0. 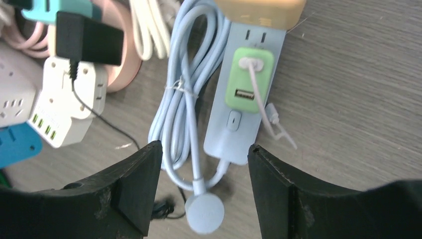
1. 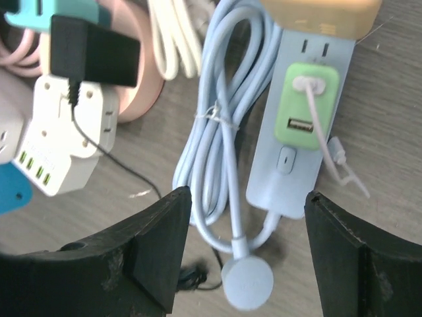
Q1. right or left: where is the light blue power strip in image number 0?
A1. left

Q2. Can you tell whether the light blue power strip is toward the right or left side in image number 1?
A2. left

